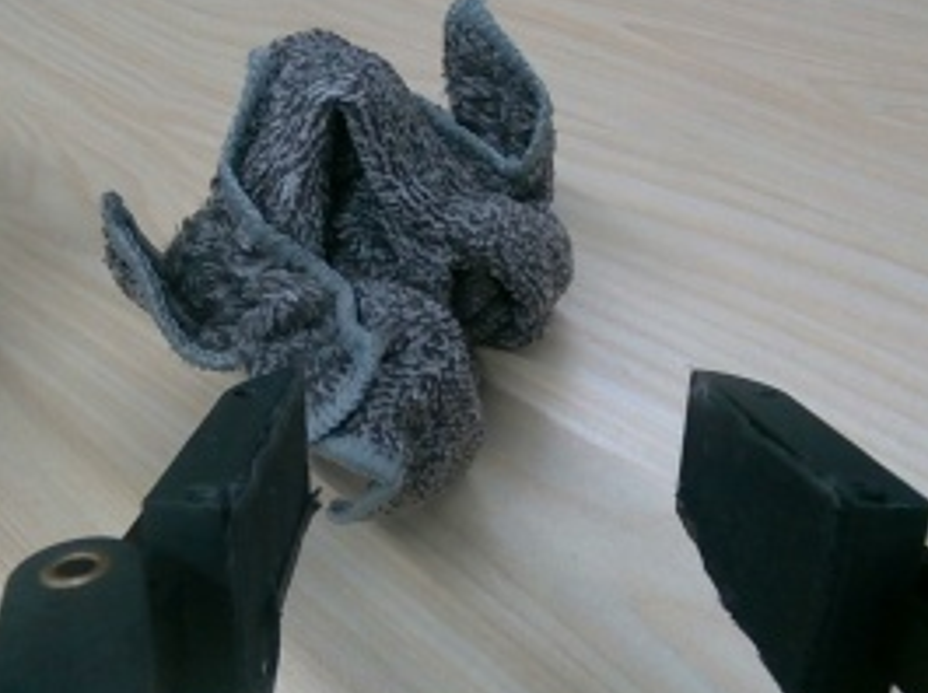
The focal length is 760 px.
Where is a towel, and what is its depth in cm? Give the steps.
Position in the image: (365, 271)
Edges: (243, 370), (542, 85)
Apparent size = sqrt((542 - 243)^2 + (370 - 85)^2) = 413 px
Actual size: about 10.6 cm
Depth = focal length * actual size / apparent size = 760 * 10.6 / 413 = 19.5 cm
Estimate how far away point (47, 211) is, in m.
0.285
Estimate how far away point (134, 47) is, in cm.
34.0
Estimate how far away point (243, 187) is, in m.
0.179
